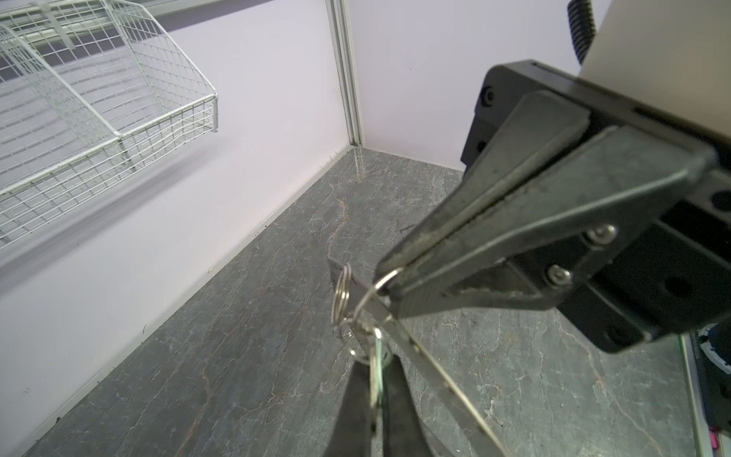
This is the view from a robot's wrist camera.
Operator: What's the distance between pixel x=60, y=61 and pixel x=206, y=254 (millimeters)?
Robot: 327 millimetres
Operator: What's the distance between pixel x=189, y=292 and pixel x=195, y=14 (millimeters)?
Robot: 445 millimetres
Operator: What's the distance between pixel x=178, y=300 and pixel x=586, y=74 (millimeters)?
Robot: 615 millimetres
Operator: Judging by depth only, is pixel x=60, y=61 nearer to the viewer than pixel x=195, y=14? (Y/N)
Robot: Y
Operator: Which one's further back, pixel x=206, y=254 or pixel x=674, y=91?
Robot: Pixel x=206, y=254
